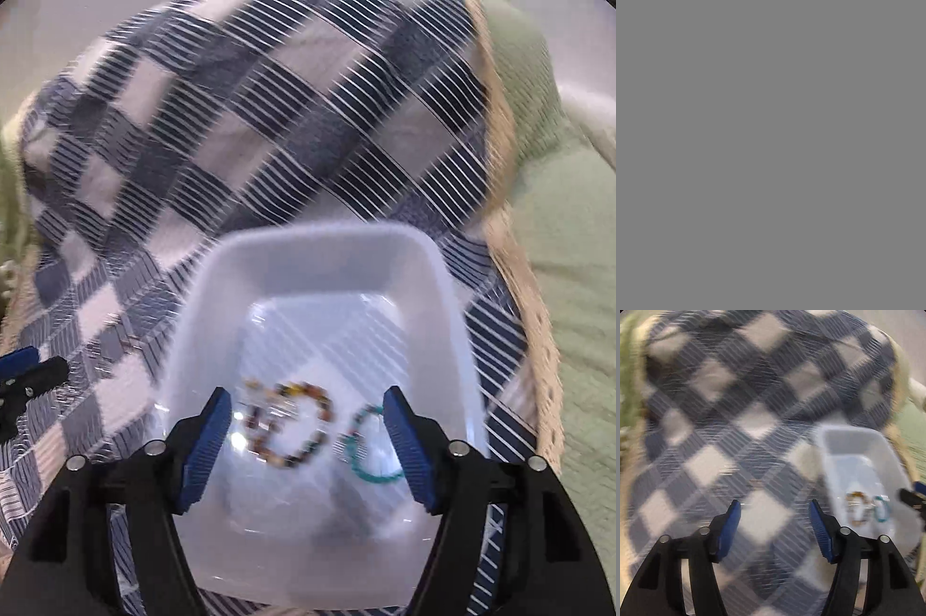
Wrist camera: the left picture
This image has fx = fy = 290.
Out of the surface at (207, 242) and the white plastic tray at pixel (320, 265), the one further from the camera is the surface at (207, 242).
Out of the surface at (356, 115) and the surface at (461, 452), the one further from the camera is the surface at (356, 115).
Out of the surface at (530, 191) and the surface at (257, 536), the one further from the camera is the surface at (530, 191).
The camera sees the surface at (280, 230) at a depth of 26.3 cm.
